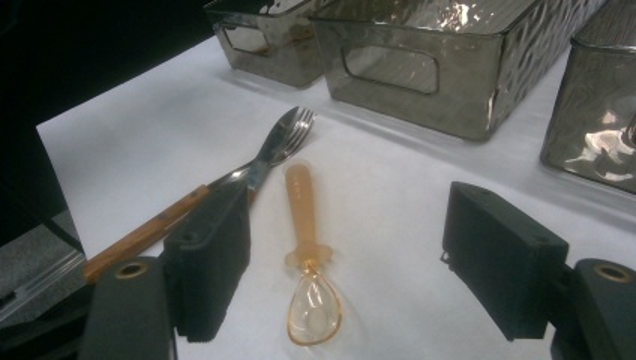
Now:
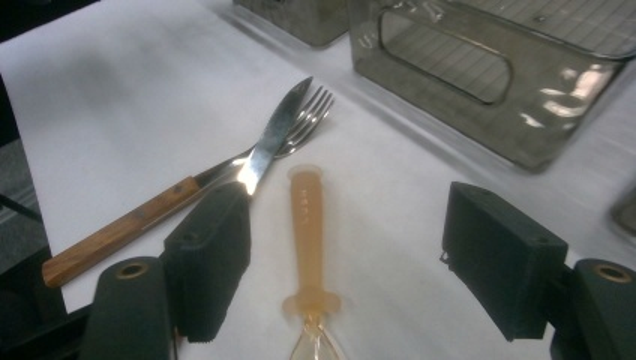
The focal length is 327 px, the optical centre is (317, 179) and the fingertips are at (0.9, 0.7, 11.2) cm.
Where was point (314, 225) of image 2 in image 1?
[306, 199]
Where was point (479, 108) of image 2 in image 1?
[425, 100]
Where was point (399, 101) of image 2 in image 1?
[369, 113]
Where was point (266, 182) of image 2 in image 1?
[265, 184]
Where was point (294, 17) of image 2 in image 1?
[281, 69]
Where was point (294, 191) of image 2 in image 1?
[288, 181]
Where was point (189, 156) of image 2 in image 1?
[201, 175]
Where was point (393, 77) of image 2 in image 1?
[362, 95]
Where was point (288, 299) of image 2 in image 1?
[289, 254]
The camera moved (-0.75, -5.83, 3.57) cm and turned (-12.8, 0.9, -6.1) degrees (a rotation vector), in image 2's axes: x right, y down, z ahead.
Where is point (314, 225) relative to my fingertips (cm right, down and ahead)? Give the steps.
Same point in image 1: (306, 199)
Lens distortion: small
With the camera's turn undone = (306, 199) rotated by (12.8, -0.9, 6.1) degrees = (303, 124)
Disparity in y = 124 - 225 = -101 px
Pixels from centre = 124 - 179 = -55 px
Depth = (focal length * move down - pixels from centre * move ahead) / disparity = (327 * (-5.83) - (-55) * 3.57) / (-101) = (-1906.41 - (-196.35)) / (-101) = -1710.06 / (-101) = 16.9 cm
Right of the camera = (x - centre x) * depth / focal length = (314 - 317) * 16.9 / 327 = -0.2 cm
Down from the camera = (y - centre y) * depth / focal length = (225 - 179) * 16.9 / 327 = 2.4 cm
Offset = (right, down, depth) - fingertips = (-0.2, 2.4, 16.9) - (0.9, 0.7, 11.2) = (-1.1, 1.7, 5.7) cm
Between the fingers? no
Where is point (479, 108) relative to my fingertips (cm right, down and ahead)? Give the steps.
Same point in image 1: (425, 100)
Lens distortion: small
With the camera's turn undone = (425, 100) rotated by (12.8, -0.9, 6.1) degrees = (440, 31)
Disparity in y = 31 - 108 = -77 px
Pixels from centre = 31 - 179 = -148 px
Depth = (focal length * move down - pixels from centre * move ahead) / disparity = (327 * (-5.83) - (-148) * 3.57) / (-77) = (-1906.41 - (-528.36)) / (-77) = -1378.05 / (-77) = 17.9 cm
Right of the camera = (x - centre x) * depth / focal length = (479 - 317) * 17.9 / 327 = 8.9 cm
Down from the camera = (y - centre y) * depth / focal length = (108 - 179) * 17.9 / 327 = -3.9 cm
Offset = (right, down, depth) - fingertips = (8.9, -3.9, 17.9) - (0.9, 0.7, 11.2) = (8.0, -4.6, 6.7) cm
Between the fingers? no
